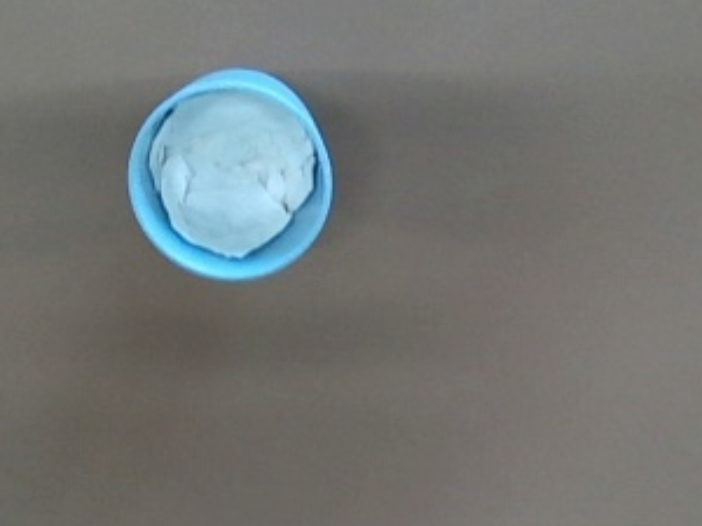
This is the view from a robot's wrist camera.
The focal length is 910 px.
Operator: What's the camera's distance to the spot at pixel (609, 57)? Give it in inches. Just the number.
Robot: 17.7
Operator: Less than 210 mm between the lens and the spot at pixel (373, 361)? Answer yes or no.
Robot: No.
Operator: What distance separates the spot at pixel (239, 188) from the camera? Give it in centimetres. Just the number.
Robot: 38.6
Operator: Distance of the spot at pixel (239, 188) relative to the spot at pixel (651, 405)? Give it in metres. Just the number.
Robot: 0.279
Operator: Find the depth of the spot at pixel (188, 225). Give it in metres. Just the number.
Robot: 0.383
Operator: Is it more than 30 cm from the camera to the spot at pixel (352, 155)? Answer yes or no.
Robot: Yes.
